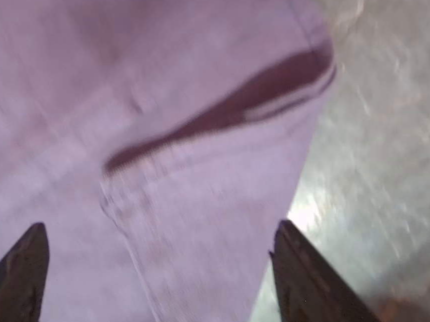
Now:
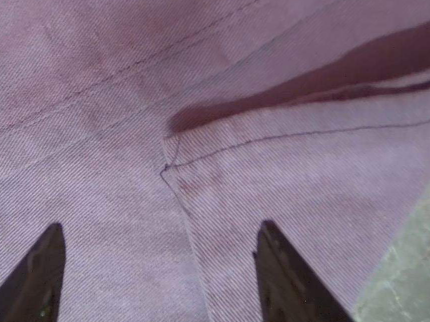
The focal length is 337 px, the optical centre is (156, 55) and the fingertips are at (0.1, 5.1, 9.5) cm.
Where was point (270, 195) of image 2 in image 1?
[188, 209]
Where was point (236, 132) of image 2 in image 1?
[155, 165]
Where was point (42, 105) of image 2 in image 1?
[5, 168]
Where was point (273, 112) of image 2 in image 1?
[179, 145]
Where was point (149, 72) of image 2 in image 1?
[84, 129]
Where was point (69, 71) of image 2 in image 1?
[23, 138]
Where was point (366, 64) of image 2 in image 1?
[242, 98]
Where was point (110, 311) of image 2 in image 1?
out of view
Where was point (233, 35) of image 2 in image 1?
[143, 90]
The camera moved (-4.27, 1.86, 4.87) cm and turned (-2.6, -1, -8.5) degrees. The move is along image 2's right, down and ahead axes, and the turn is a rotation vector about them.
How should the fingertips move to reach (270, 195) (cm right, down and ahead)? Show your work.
Match in image 1: (188, 209)
Lens distortion: small
Corrected for the turn = (188, 209) rotated by (2.6, 1, 8.5) degrees = (172, 194)
Shift in x = 172 − 270 = -98 px
Pixels from centre = 172 − 156 = 16 px
Depth = (focal length × move right − pixels from centre × move ahead) / shift = (337 × (-4.27) − 16 × 4.87) / (-98) = (-1438.99 − 77.92) / (-98) = -1516.91 / (-98) = 15.5 cm
Right of the camera ≈ 5.2 cm
Down from the camera ≈ 6.0 cm
Offset = (right, down, depth) − fingertips = (5.2, 6.0, 15.5) − (0.1, 5.1, 9.5) = (5.1, 0.9, 6.0) cm
If I closed now, would that point be between the fingertips? no
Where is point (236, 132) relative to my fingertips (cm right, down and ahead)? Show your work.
Match in image 1: (155, 165)
Lens distortion: small
Corrected for the turn = (155, 165) rotated by (2.6, 1, 8.5) degrees = (146, 147)
Shift in x = 146 − 236 = -90 px
Pixels from centre = 146 − 156 = -10 px
Depth = (focal length × move right − pixels from centre × move ahead) / shift = (337 × (-4.27) − (-10) × 4.87) / (-90) = (-1438.99 − (-48.7)) / (-90) = -1390.29 / (-90) = 15.4 cm
Right of the camera ≈ 3.7 cm
Down from the camera ≈ 3.3 cm
Offset = (right, down, depth) − fingertips = (3.7, 3.3, 15.4) − (0.1, 5.1, 9.5) = (3.6, -1.8, 5.9) cm
If I closed now, would that point be between the fingertips? no
